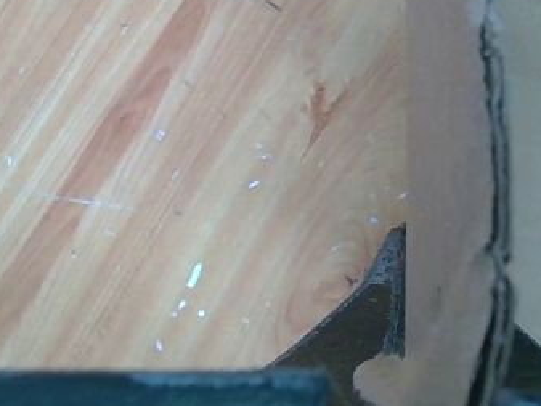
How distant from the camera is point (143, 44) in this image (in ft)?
0.914

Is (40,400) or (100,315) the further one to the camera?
(100,315)

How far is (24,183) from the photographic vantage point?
279 millimetres

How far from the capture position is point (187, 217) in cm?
26.3

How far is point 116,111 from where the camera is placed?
27.6 centimetres

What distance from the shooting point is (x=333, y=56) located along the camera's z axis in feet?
0.855

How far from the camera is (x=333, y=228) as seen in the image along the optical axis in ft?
0.822

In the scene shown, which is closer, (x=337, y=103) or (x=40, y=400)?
(x=40, y=400)

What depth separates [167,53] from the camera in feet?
0.904

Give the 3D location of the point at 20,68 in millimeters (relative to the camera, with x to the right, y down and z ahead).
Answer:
(-92, -52, 288)

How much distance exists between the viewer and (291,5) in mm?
268

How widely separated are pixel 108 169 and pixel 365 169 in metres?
0.094

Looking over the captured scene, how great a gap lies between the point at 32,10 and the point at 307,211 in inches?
5.32

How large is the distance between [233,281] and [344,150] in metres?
0.061

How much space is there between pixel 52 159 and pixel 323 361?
217 millimetres

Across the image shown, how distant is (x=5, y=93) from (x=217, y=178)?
8.9cm

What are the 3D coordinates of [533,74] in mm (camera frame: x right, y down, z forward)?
(90, -44, 225)

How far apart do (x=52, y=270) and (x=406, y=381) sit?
8.51 inches

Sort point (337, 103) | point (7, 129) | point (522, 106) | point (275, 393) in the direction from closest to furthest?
point (275, 393) → point (522, 106) → point (337, 103) → point (7, 129)

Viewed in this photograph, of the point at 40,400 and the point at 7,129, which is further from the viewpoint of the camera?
the point at 7,129

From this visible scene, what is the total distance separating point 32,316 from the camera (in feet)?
0.886

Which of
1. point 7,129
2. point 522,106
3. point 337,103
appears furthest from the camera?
point 7,129

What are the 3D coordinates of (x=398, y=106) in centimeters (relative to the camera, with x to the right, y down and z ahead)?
(4.8, -3.6, 25.3)
